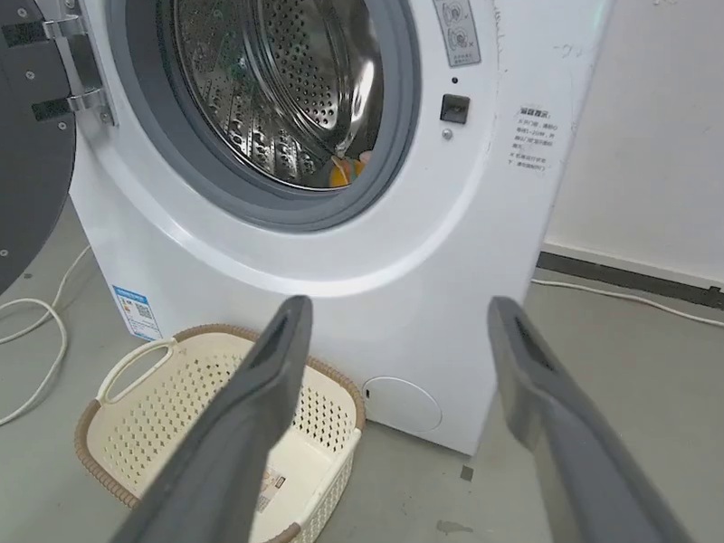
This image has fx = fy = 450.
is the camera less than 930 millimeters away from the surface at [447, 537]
yes
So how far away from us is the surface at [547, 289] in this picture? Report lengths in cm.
94.1
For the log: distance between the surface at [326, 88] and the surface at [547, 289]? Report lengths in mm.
608
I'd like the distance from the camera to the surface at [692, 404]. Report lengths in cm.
69.3
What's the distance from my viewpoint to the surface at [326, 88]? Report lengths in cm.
81.1
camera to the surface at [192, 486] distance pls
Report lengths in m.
0.064
